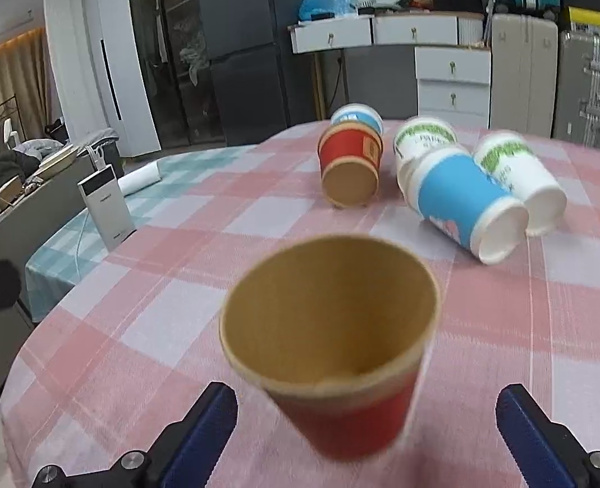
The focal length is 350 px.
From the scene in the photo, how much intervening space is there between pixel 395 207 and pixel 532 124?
1.553 meters

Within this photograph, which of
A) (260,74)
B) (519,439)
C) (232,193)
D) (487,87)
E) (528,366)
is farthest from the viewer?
(260,74)

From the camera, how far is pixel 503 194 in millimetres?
210

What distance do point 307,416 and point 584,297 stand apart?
0.217 meters

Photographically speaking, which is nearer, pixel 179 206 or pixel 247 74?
pixel 179 206

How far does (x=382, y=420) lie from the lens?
106 mm

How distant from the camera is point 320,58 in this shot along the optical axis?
6.722ft

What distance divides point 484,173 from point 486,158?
64mm

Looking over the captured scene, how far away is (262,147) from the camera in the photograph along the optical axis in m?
0.608

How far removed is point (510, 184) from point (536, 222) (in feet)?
0.133

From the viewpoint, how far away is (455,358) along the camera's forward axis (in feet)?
0.565

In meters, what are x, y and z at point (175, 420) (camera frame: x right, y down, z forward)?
(-0.079, 0.100, 0.177)

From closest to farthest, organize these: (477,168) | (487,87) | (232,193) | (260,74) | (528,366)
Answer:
1. (528,366)
2. (477,168)
3. (232,193)
4. (487,87)
5. (260,74)

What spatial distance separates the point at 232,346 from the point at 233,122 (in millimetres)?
2389

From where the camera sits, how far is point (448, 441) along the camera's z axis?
0.133 metres

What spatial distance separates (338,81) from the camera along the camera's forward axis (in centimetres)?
226.2

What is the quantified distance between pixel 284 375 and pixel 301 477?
0.052m

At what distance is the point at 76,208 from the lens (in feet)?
3.288

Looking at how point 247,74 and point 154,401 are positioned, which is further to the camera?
point 247,74

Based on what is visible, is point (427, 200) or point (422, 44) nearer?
point (427, 200)

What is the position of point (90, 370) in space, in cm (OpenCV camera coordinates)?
(-17.4, 9.1, 22.7)

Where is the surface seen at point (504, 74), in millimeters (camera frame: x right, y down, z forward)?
(914, -861, 1292)

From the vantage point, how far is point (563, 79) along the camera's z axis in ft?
3.728
